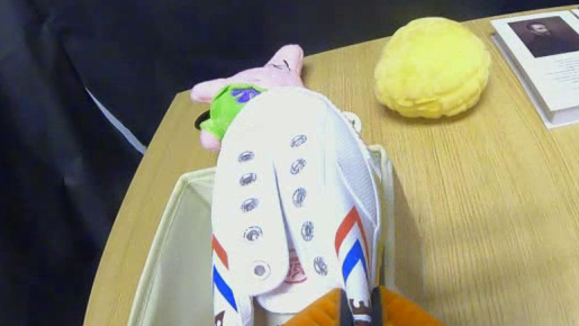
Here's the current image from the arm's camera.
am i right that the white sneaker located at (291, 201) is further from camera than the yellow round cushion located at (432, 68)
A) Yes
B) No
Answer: B
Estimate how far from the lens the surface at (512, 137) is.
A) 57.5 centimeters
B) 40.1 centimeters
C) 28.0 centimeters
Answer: B
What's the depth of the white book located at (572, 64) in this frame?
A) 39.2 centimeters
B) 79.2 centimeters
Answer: A
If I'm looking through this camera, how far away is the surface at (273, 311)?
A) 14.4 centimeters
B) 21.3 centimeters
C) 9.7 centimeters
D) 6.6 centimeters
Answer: A
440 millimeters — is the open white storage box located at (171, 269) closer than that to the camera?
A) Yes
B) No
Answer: A
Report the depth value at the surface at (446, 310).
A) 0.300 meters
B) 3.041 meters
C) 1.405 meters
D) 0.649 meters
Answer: A
